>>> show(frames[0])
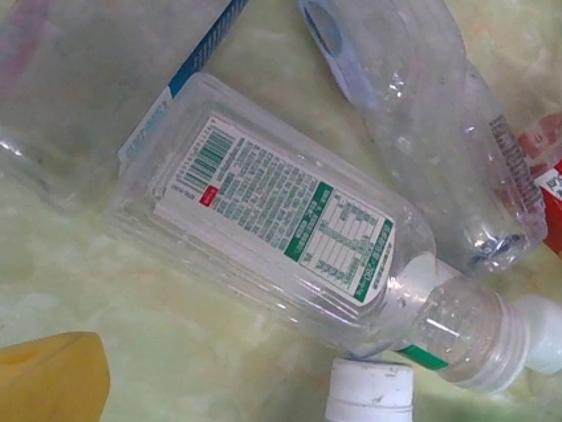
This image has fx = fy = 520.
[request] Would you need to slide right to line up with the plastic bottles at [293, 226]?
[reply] No.
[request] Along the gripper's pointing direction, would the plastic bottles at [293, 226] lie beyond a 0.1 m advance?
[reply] No.
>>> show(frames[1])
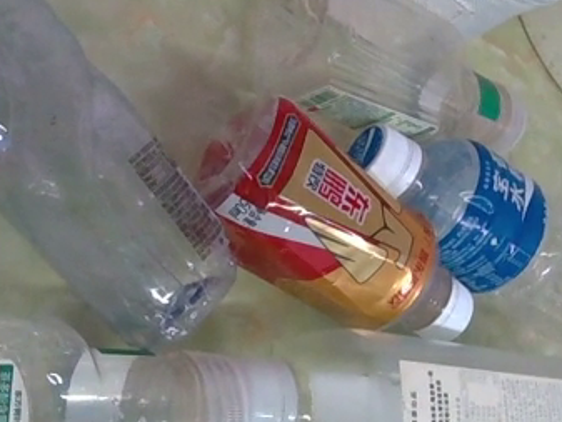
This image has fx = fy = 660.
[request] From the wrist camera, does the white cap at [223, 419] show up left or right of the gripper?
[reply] Left.
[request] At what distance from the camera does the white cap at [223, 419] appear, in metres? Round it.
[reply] Roughly 0.21 m.
